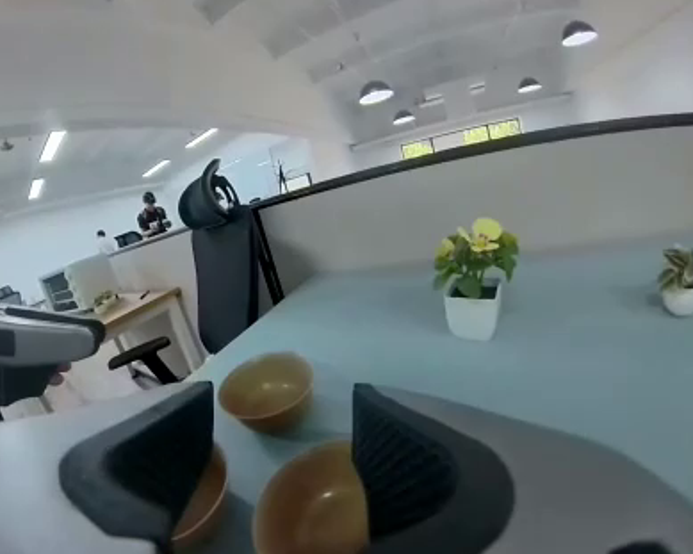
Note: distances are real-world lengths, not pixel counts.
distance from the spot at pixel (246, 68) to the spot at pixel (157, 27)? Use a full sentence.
The spot at pixel (157, 27) lies at a distance from the spot at pixel (246, 68) of about 1.49 m.
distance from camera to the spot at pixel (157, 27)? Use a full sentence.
The spot at pixel (157, 27) has a depth from the camera of 1.74 m.
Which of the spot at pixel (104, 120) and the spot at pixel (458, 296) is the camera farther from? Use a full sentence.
As for the spot at pixel (104, 120) and the spot at pixel (458, 296), the farther away is the spot at pixel (104, 120).
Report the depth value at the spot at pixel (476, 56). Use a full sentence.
From the lens, the spot at pixel (476, 56) is about 3.89 m away.
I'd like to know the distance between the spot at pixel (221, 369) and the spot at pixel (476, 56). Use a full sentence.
The real-world distance between the spot at pixel (221, 369) and the spot at pixel (476, 56) is approximately 6.01 m.
